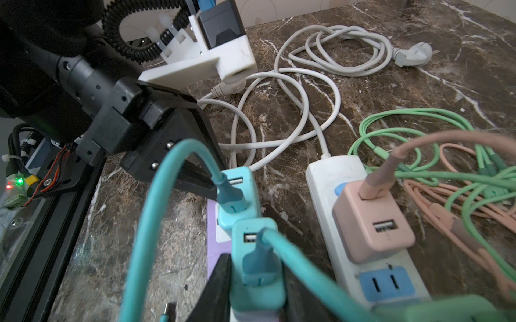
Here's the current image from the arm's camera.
How wide is the plug seen at column 416, row 56, for grasping purposes, in mm? Format: JSON
Answer:
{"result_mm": 28}
nearer the camera? the white power strip seen at column 332, row 171 or the purple power strip seen at column 214, row 252
Format: JSON
Answer:
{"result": "purple power strip"}
How far away does the plug seen at column 416, row 56 sit from the point where this was shot, in mm? Format: JSON
Answer:
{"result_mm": 267}
